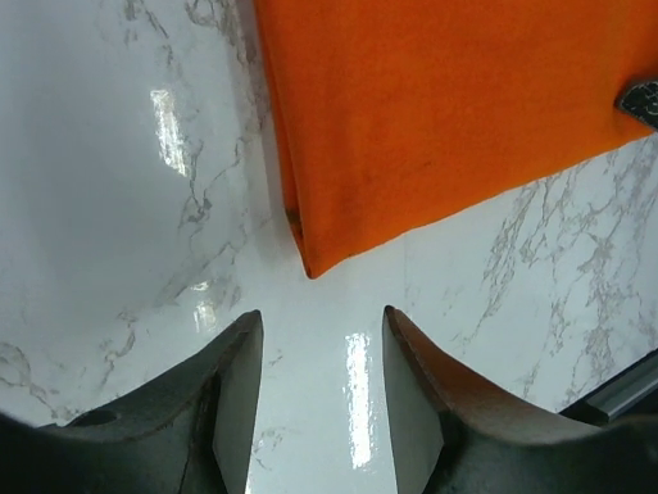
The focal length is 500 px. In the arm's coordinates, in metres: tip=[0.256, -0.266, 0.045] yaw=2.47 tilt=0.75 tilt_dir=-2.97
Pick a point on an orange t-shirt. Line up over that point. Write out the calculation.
Orange t-shirt: pixel (459, 80)
Going straight down, the gripper lands at: (268, 286)
Gap right in the image ≈ 0.066 m
Gap up in the image ≈ 0.068 m
Image right, in the arm's axes = (cos(yaw), sin(yaw)) = (cos(2.47), sin(2.47)) = (-0.783, 0.622)
Image up, in the arm's axes = (-sin(yaw), cos(yaw)) = (-0.622, -0.783)
Move = gap right * image right + gap up * image up = 0.066 * (-0.783, 0.622) + 0.068 * (-0.622, -0.783) = (-0.094, -0.012) m
Target = tip + move = (0.256, -0.266) + (-0.094, -0.012) = (0.162, -0.278) m
Distance to move = sqrt((-0.094)^2 + (-0.012)^2) = 0.095 m
Lined up already (within 0.02 m)? 0.095 >= 0.02, so no
